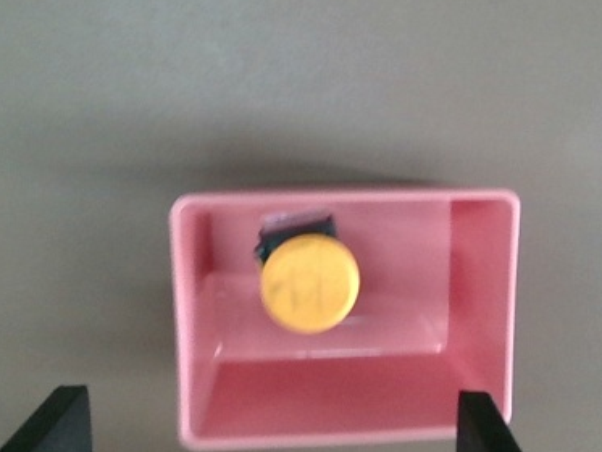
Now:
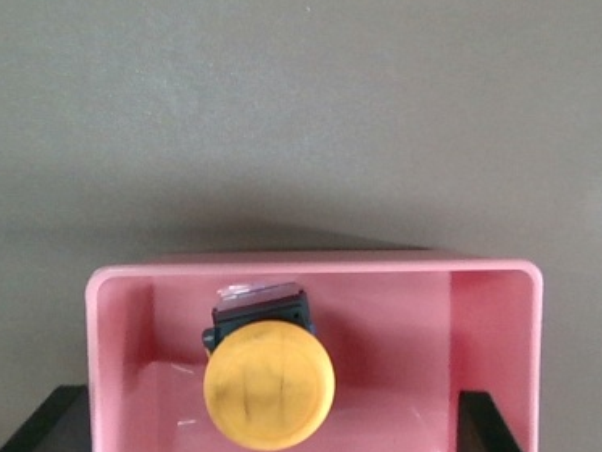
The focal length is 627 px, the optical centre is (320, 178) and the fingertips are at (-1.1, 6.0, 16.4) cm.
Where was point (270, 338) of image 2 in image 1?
[311, 247]
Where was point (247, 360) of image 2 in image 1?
[294, 264]
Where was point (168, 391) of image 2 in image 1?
[222, 297]
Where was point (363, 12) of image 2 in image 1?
out of view
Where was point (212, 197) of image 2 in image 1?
[255, 140]
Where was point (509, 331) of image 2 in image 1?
[495, 249]
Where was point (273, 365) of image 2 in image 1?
[313, 268]
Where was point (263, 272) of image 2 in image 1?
[300, 200]
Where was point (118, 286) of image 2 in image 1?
[191, 211]
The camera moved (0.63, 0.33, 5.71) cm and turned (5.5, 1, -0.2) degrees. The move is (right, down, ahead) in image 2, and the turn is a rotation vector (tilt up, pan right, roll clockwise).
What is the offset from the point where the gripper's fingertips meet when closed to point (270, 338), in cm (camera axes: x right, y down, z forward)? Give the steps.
In image 1: (311, 247)
Lens distortion: small
Without the rotation = (311, 247) rotated by (-5.5, -1, 0.2) degrees = (299, 309)
Shift in x = 299 - 270 = 29 px
Pixels from centre = 299 - 320 = -21 px
Depth = (focal length * move right - pixels from centre * move ahead) / shift = (627 * 0.63 - (-21) * 5.71) / 29 = (395.01 - (-119.91)) / 29 = 514.92 / 29 = 17.8 cm
Right of the camera = (x - centre x) * depth / focal length = (270 - 320) * 17.8 / 627 = -1.4 cm
Down from the camera = (y - centre y) * depth / focal length = (338 - 178) * 17.8 / 627 = 4.5 cm
Offset = (right, down, depth) - fingertips = (-1.4, 4.5, 17.8) - (-1.1, 6.0, 16.4) = (-0.3, -1.5, 1.4) cm
Is that point where the fingertips would close? no
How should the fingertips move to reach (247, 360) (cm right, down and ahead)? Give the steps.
In image 1: (294, 264)
Lens distortion: small
Without the rotation = (294, 264) rotated by (-5.5, -1, 0.2) degrees = (282, 326)
Shift in x = 282 - 247 = 35 px
Pixels from centre = 282 - 320 = -38 px
Depth = (focal length * move right - pixels from centre * move ahead) / shift = (627 * 0.63 - (-38) * 5.71) / 35 = (395.01 - (-216.98)) / 35 = 611.99 / 35 = 17.5 cm
Right of the camera = (x - centre x) * depth / focal length = (247 - 320) * 17.5 / 627 = -2.0 cm
Down from the camera = (y - centre y) * depth / focal length = (360 - 178) * 17.5 / 627 = 5.1 cm
Offset = (right, down, depth) - fingertips = (-2.0, 5.1, 17.5) - (-1.1, 6.0, 16.4) = (-0.9, -0.9, 1.1) cm
Is that point where the fingertips would close? maybe
